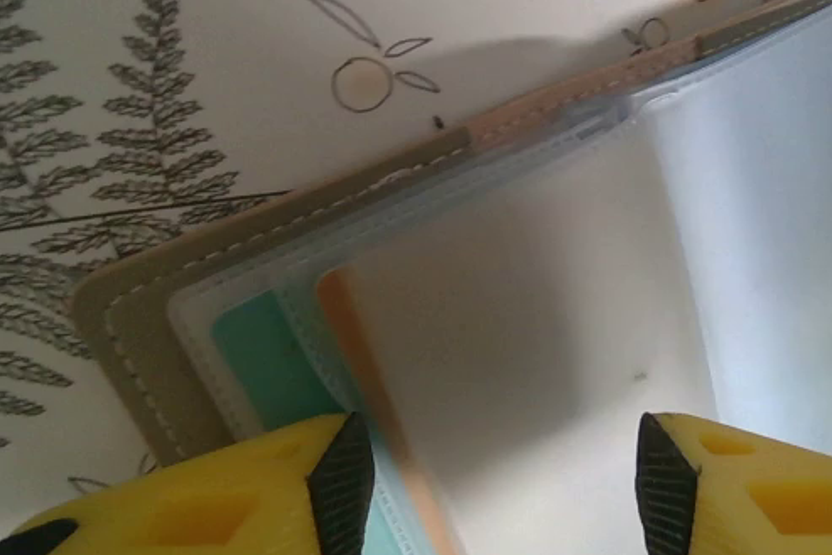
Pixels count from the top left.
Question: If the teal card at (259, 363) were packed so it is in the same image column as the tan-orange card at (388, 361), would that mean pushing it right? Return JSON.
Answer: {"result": "yes"}

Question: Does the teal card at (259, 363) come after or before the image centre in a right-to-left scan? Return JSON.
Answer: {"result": "after"}

